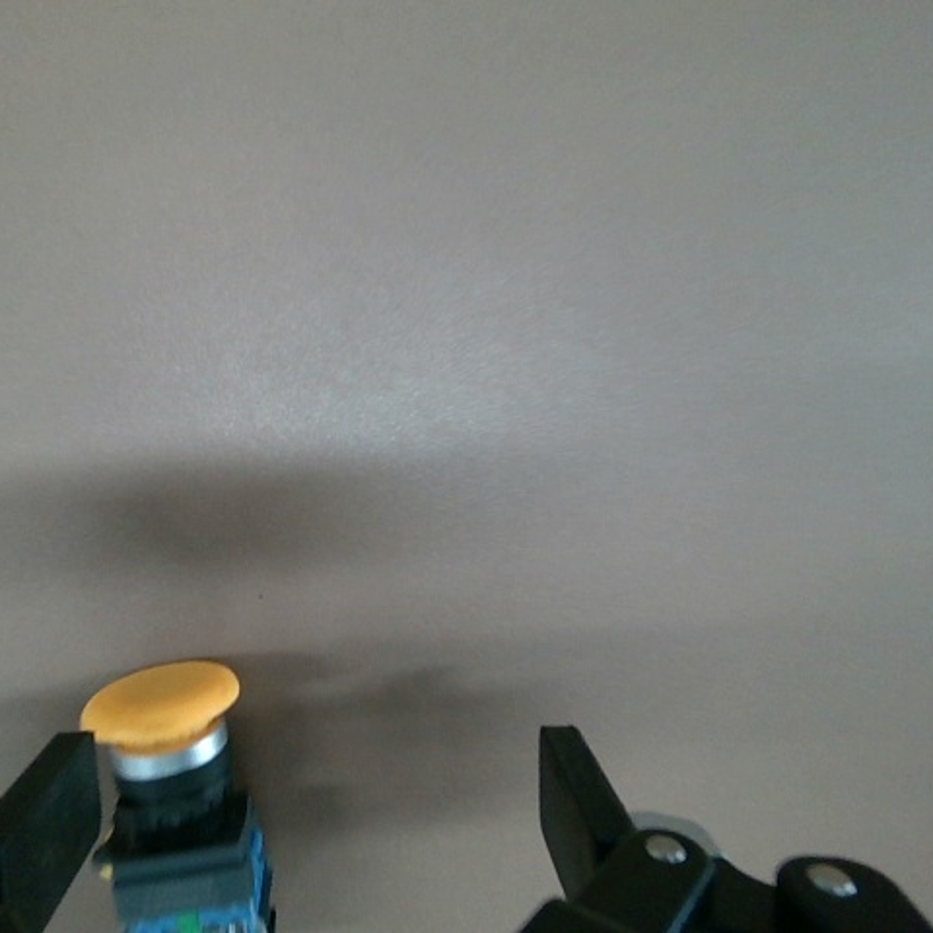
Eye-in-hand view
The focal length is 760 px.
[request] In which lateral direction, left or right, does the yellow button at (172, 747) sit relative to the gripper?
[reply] Left
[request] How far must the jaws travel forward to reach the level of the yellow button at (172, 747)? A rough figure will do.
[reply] 2 centimeters
